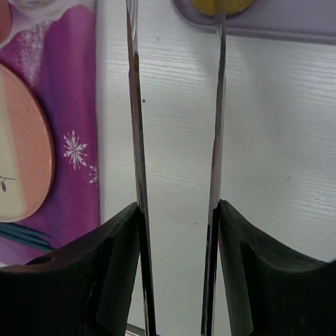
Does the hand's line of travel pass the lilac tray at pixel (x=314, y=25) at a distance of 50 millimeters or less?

no

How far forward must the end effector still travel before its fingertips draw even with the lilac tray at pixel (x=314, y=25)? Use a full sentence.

Ignoring sideways offset, the lilac tray at pixel (x=314, y=25) is ahead of the fingertips along the gripper's axis by 139 millimeters.

